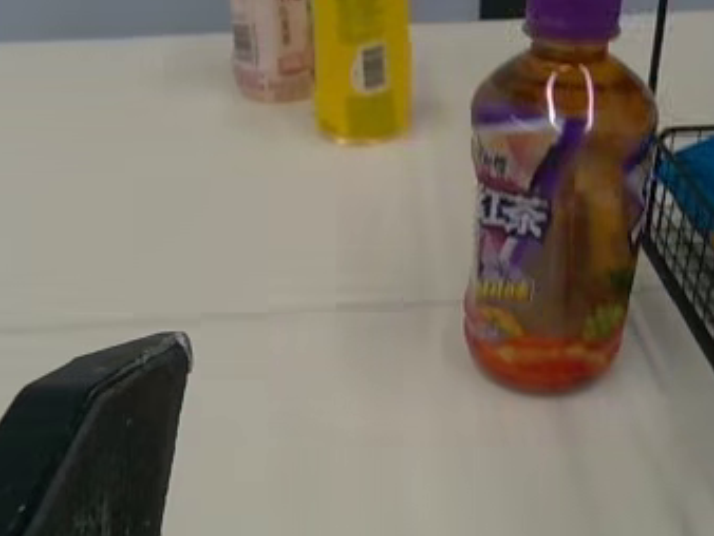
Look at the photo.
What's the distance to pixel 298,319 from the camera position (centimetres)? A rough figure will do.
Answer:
37cm
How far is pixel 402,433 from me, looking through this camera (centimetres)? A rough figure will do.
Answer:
31cm
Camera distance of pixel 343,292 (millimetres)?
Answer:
387mm
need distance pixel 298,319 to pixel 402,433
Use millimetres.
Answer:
85mm
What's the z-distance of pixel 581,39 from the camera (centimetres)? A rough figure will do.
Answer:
25cm
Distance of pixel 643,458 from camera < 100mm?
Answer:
nope
